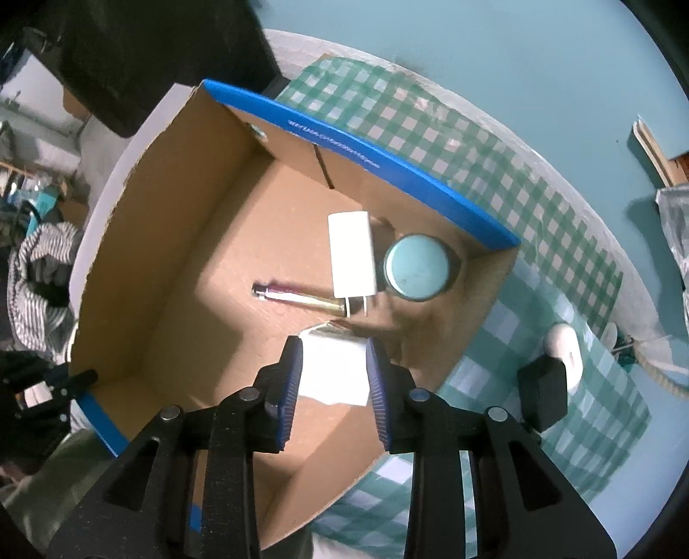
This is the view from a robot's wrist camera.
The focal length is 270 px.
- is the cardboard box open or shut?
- It's open at the top.
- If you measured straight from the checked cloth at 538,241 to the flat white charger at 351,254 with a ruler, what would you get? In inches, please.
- 23.7 in
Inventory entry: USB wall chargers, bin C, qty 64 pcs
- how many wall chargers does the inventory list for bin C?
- It lists 64 pcs.
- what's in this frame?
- A black two-jaw gripper is reaching over a cardboard box with a few small items in it, next to green-and-white checked cloth on a blue surface.
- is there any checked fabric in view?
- Yes, there's green-and-white checked fabric next to the box.
